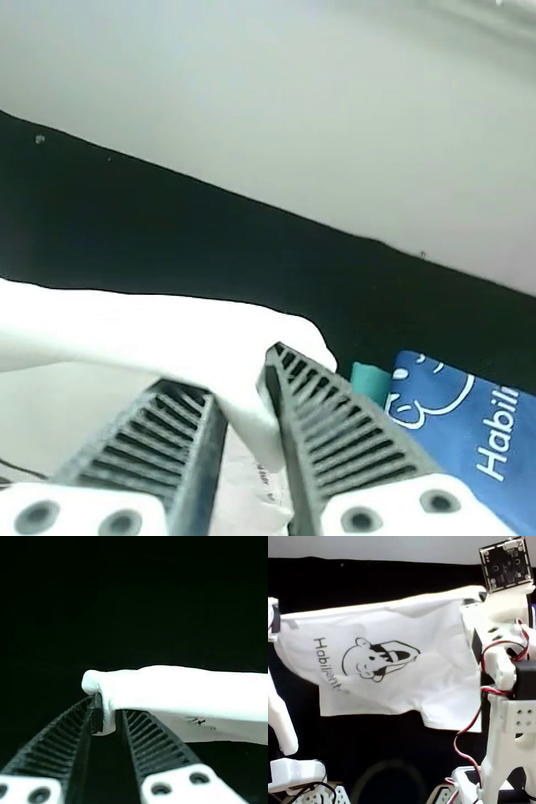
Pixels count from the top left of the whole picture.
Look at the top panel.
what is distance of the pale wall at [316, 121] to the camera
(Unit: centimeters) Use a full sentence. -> The camera sees the pale wall at [316, 121] at a depth of 46.0 cm.
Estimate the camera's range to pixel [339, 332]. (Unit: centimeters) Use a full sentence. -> Pixel [339, 332] appears at a camera distance of 45.6 cm.
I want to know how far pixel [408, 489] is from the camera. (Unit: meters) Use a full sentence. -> The depth of pixel [408, 489] is 0.078 m.
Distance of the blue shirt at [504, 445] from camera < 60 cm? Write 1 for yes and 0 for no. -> 1
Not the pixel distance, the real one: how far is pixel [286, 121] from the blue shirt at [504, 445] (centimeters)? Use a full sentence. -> The Euclidean distance from pixel [286, 121] to the blue shirt at [504, 445] measures 32.4 cm.
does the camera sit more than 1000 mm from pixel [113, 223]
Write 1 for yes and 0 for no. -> 0
